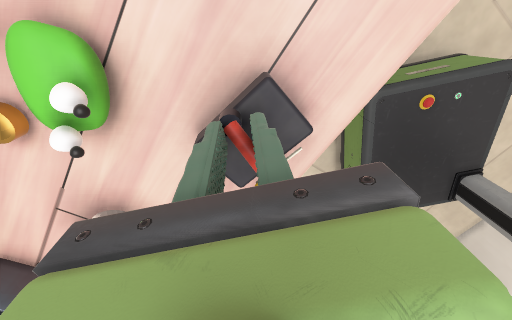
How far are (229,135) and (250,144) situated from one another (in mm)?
19

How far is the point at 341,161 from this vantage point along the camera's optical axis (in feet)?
3.44

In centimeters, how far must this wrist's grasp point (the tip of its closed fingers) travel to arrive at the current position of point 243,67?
7.1

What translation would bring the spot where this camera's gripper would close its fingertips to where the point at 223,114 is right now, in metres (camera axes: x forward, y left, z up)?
(0.002, 0.013, 0.014)

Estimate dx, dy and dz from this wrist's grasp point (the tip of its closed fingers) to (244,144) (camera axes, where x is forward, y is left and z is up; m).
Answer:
(-0.006, -0.005, -0.012)

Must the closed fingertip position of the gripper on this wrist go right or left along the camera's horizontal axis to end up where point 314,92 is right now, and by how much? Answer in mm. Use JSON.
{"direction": "right", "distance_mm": 74}

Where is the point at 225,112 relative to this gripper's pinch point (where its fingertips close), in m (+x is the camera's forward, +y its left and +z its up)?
(0.005, 0.011, 0.016)

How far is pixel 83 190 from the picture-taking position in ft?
0.89

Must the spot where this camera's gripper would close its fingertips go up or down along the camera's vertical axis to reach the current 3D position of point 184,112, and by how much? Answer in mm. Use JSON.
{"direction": "up", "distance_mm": 25}

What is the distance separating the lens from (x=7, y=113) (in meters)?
0.21

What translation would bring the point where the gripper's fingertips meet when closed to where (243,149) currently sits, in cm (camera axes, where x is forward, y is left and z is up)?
(-0.5, -0.4, -1.6)

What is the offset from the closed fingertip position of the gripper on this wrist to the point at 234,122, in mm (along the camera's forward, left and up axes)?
(-2, 3, 6)

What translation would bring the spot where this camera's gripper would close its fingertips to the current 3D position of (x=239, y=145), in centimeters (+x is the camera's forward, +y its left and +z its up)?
(-0.4, -0.1, -1.2)

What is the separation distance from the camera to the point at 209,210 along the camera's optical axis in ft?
0.23

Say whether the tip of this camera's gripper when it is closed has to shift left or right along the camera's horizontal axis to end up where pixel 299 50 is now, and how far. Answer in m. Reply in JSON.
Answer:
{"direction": "right", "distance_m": 0.055}

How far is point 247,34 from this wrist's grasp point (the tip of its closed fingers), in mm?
90

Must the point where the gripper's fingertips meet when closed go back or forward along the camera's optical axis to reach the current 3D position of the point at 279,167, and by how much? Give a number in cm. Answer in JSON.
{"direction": "back", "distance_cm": 8.0}

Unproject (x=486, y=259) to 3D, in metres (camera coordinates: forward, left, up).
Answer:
(1.327, -1.365, -0.589)

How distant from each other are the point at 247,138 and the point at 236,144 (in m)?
0.01

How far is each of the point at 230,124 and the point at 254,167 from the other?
0.130 feet
